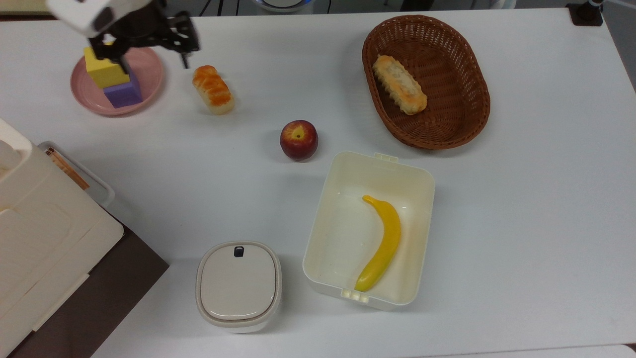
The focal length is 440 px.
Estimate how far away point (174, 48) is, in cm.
66.2
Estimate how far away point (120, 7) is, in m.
0.523
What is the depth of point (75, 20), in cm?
50.0
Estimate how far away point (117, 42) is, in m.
0.645
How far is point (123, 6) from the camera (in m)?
0.525
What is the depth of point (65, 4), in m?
0.502
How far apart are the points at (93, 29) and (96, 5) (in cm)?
2.8
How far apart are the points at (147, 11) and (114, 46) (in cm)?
13.0
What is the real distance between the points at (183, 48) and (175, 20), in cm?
5.0
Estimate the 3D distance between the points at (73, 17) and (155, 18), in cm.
10.8
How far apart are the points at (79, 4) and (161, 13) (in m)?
0.117
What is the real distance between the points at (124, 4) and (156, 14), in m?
0.062
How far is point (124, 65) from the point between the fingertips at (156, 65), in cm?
4.9
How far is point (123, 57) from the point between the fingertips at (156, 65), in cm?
5.1
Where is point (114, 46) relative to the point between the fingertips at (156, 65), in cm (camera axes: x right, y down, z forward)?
-4.5, -1.6, -5.0
